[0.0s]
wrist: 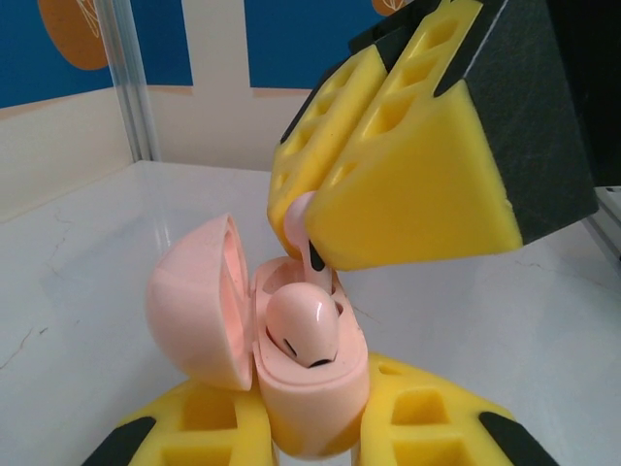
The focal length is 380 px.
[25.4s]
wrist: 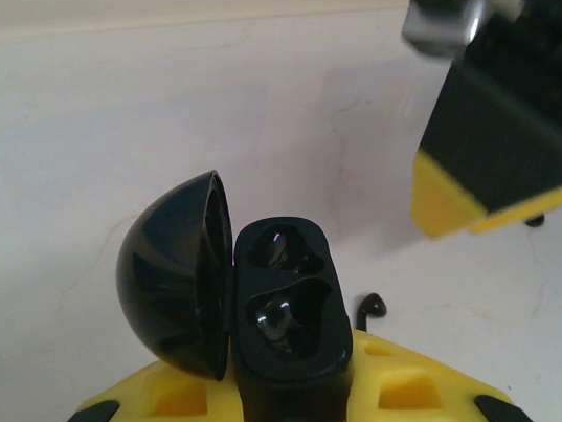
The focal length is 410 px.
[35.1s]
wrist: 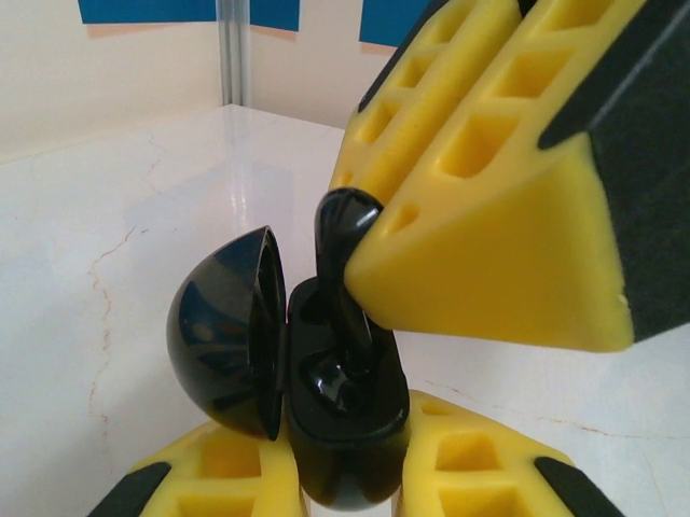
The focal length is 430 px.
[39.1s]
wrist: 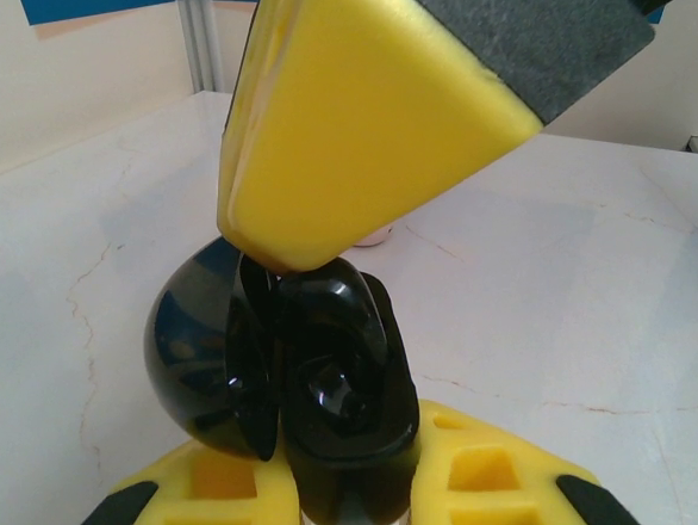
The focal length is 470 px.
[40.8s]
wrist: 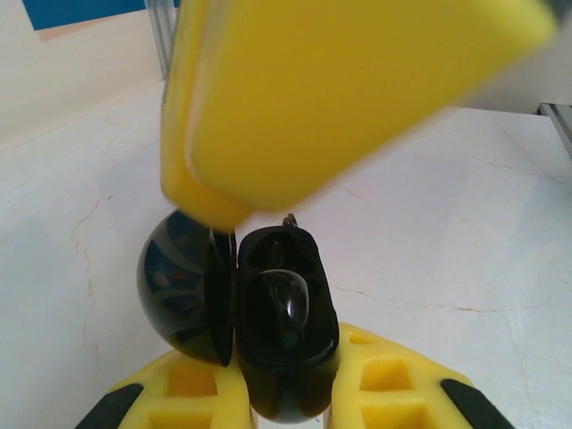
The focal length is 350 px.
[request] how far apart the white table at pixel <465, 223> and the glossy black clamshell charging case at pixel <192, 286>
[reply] My estimate is 32.6 cm.
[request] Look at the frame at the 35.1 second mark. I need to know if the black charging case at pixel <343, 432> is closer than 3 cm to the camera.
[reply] No
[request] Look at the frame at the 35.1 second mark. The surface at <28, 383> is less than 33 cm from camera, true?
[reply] Yes
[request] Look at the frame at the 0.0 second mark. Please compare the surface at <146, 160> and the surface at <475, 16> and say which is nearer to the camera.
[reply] Pretty sure it's the surface at <475, 16>.
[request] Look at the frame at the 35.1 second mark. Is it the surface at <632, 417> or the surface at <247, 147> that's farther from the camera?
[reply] The surface at <247, 147> is further away.
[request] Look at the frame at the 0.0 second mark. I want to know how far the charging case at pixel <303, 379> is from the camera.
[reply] I'd estimate 6.6 cm.
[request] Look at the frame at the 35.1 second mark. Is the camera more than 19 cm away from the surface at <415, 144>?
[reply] No
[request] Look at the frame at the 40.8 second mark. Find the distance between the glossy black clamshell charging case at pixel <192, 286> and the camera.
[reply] I'd say 6.4 cm.
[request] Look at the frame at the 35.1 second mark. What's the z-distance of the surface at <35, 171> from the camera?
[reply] About 44.3 cm.
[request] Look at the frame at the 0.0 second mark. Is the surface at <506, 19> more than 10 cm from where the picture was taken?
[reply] No
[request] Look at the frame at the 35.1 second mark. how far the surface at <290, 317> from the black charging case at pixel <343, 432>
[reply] roughly 2.8 cm
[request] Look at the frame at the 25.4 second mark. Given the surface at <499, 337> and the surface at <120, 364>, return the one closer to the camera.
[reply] I'd say the surface at <120, 364>.
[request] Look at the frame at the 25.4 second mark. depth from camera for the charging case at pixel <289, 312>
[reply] The camera is 8.0 cm from the charging case at pixel <289, 312>.
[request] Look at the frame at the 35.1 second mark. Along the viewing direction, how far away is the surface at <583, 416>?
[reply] I'd estimate 24.2 cm.
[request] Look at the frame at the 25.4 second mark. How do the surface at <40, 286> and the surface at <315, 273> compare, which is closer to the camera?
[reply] The closer one is the surface at <315, 273>.
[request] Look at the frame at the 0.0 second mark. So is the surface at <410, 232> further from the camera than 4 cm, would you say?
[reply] Yes
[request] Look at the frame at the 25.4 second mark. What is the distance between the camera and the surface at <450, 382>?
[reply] I'd estimate 6.8 cm.
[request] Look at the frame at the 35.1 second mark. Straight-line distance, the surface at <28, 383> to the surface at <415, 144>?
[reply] ~24.9 cm
